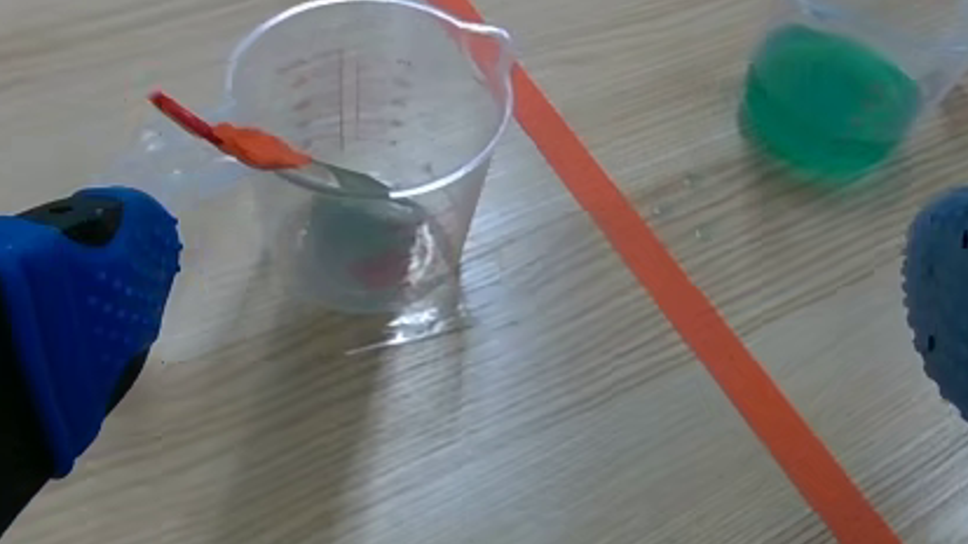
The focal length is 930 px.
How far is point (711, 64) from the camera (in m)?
0.455
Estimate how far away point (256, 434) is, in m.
0.310
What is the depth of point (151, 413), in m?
0.310
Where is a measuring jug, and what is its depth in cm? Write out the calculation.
Pixel: (866, 66)
Opposite edges: (777, 16), (963, 74)
Apparent span = sqrt((963 - 777)**2 + (74 - 16)**2) = 195 px
Real span ~ 7.7 cm
Depth = focal length * real span / apparent span = 930 * 7.7 / 195 = 36.7 cm
